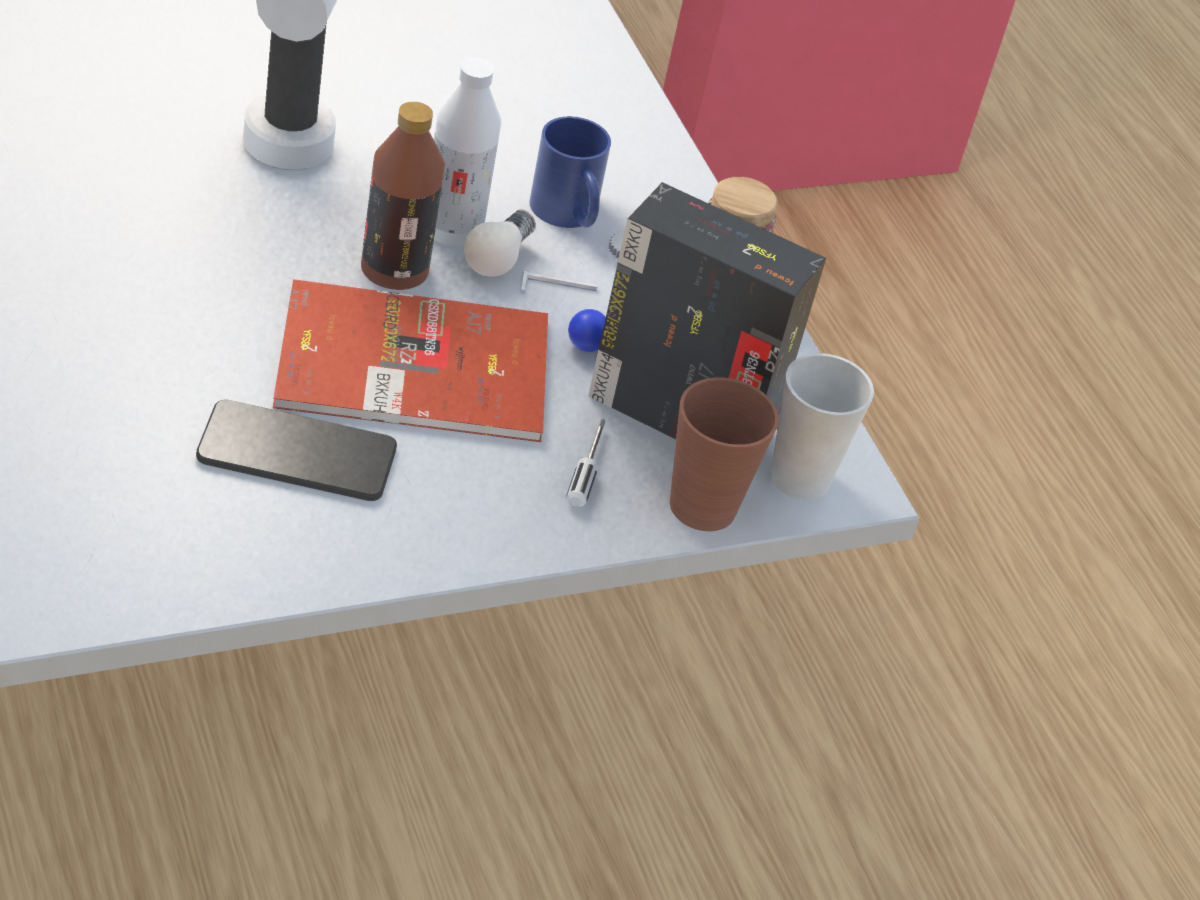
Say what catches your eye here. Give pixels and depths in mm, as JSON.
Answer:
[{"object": "bottle", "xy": [466, 151], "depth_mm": 2108}, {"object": "bulb", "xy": [498, 243], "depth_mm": 2127}]

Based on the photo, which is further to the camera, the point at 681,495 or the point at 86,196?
the point at 86,196

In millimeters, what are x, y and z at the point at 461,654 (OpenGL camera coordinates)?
(-166, -245, -2797)

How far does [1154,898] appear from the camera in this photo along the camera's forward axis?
270.5cm

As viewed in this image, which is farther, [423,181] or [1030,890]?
[1030,890]

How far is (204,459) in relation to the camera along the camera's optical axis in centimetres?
192.5

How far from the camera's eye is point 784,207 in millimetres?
3535

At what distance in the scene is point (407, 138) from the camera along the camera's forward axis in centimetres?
203.2

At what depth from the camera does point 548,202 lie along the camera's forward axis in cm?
221.7

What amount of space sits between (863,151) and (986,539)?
75.2cm

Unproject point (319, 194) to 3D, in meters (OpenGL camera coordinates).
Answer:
(-0.265, 0.241, -2.207)

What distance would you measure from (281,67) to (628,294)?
0.43 metres

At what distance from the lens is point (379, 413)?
199.6cm

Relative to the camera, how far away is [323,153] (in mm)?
2229

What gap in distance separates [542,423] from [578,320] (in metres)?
0.12

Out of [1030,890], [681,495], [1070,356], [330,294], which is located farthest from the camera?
[1070,356]

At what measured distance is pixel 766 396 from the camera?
6.350ft

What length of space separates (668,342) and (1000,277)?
161.8 cm
